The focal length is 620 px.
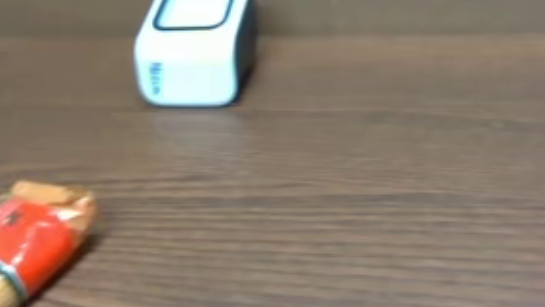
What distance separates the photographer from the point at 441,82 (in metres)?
0.524

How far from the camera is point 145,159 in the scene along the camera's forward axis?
1.581 ft

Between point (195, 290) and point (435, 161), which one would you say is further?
point (435, 161)

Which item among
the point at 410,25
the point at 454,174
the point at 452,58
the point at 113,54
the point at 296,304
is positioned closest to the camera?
the point at 296,304

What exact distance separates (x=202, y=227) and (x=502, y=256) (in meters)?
0.180

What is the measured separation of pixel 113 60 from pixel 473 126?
1.278ft

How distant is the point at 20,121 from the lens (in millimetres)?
565

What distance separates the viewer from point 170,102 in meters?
0.543

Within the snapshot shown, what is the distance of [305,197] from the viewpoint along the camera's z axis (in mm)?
417

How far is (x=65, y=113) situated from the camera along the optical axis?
0.569 meters

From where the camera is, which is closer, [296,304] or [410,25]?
[296,304]

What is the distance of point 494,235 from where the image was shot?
1.192 feet

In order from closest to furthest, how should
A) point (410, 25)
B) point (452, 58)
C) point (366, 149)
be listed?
point (366, 149), point (452, 58), point (410, 25)

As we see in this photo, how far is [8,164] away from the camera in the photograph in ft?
1.640

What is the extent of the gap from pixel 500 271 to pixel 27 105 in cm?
45.0

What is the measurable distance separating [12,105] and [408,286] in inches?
16.94

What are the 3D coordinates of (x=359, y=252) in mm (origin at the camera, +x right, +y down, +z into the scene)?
(50, 56, 367)

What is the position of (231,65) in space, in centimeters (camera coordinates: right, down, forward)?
(-3.4, -7.4, 51.4)

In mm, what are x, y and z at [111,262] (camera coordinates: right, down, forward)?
(-98, 65, 385)

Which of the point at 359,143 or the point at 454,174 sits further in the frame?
the point at 359,143

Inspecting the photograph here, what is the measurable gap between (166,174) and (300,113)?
12.4 centimetres

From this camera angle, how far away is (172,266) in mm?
377
